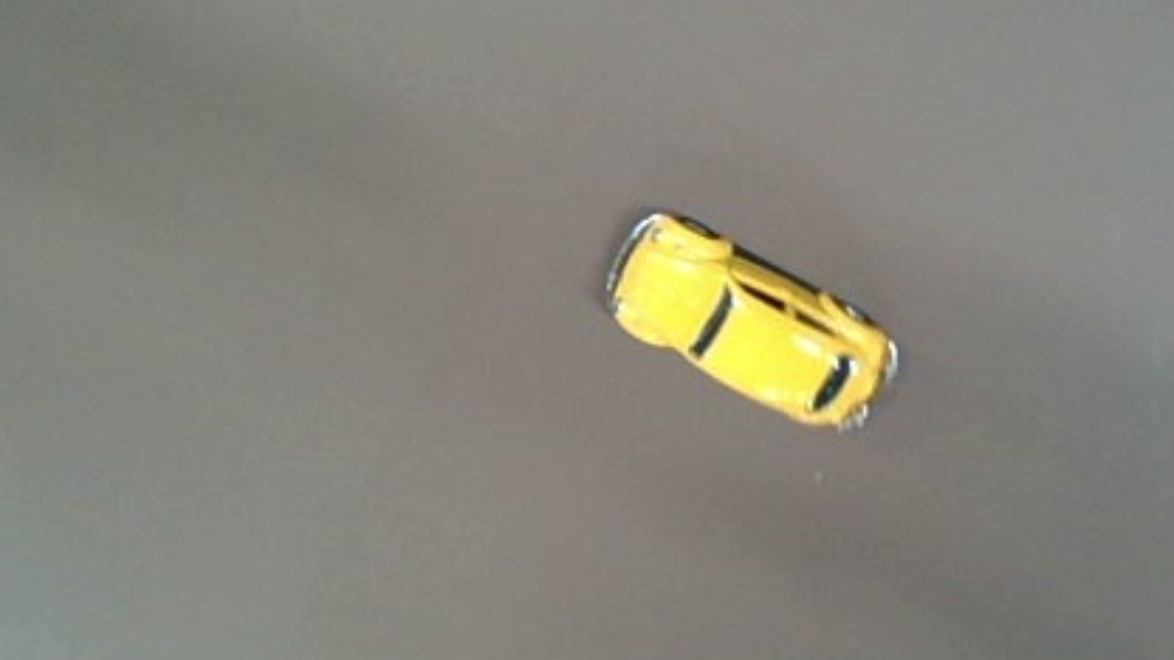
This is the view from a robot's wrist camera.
Operator: How wide does the hand have to open to take the yellow beetle car?
Robot: 4.7 cm.
Operator: How big is the yellow beetle car along its longest side?
Robot: 10.9 cm.
